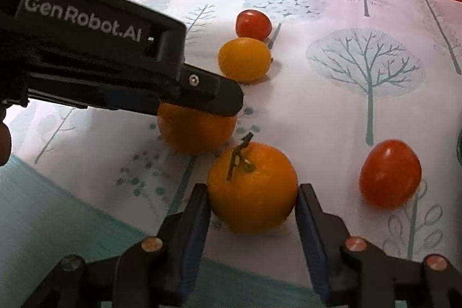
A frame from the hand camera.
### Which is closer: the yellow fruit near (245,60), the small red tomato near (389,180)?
the small red tomato

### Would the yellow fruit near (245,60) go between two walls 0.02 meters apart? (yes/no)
no

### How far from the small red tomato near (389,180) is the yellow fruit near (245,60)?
about 4.5 inches

